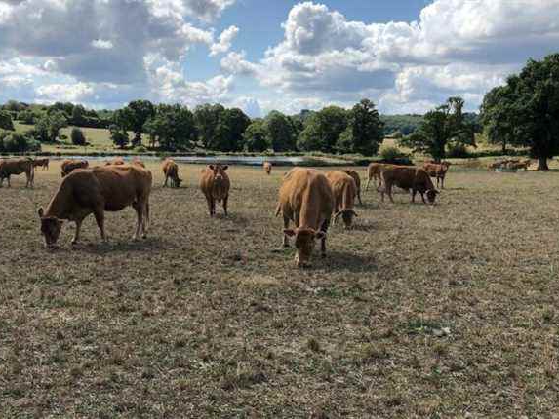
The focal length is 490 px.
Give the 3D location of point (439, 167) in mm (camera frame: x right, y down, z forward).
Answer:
(10389, -2759, 32122)

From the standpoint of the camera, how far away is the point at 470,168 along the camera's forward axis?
199 ft

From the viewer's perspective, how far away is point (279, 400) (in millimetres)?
5503

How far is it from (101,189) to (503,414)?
37.3ft

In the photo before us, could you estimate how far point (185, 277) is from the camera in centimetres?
1024

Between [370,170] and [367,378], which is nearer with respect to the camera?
[367,378]

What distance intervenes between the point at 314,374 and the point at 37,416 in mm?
3180

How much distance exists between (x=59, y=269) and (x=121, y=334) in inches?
166

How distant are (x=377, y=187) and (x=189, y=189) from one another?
12049mm

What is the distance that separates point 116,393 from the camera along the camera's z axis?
5553mm

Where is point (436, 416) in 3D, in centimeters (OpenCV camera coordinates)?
(167, 221, 527)

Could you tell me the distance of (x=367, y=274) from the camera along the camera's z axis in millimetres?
10894

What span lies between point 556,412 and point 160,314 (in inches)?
224

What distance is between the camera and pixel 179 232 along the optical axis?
15.4 metres

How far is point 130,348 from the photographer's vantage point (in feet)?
21.9

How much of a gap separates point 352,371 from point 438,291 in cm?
417

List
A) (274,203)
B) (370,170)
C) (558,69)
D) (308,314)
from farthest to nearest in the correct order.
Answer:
(558,69), (370,170), (274,203), (308,314)

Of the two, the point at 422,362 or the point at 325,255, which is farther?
the point at 325,255

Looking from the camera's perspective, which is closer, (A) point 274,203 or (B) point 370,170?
(A) point 274,203

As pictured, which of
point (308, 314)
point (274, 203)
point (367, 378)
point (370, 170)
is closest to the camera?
point (367, 378)

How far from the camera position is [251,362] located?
639cm

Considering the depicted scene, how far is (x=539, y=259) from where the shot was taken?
12532mm

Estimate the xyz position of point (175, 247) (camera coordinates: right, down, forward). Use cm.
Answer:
(-285, 103, 1325)
